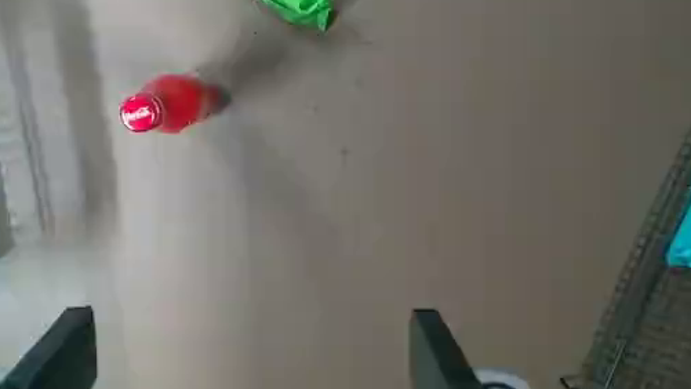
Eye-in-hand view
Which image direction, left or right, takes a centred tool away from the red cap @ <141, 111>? right
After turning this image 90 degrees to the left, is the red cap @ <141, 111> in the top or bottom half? bottom
